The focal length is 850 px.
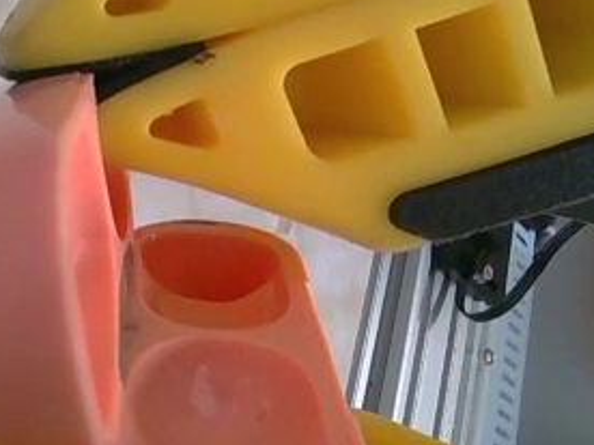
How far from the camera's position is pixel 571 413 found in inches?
24.29

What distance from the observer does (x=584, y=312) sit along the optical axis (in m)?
0.648

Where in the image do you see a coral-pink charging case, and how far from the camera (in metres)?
[216,439], 0.068 metres

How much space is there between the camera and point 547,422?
0.587m

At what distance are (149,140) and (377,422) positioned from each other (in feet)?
0.116

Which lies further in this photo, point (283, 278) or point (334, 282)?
point (334, 282)

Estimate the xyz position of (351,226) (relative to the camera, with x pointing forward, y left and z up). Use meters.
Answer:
(0.085, -0.005, 0.000)

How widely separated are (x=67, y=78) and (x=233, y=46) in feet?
0.051

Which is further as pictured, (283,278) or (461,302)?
(461,302)

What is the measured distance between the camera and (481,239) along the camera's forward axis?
522 mm

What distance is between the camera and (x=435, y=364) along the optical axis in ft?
1.604

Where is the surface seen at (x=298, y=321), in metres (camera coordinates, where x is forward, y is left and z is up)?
(0.084, 0.000, -0.010)

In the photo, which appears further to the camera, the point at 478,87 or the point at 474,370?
the point at 474,370

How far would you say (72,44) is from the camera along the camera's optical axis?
75 mm

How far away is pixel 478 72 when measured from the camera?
0.278 feet

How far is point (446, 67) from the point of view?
0.087 metres

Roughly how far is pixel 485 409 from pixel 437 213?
1.527 feet

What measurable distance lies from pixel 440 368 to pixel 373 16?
432 millimetres
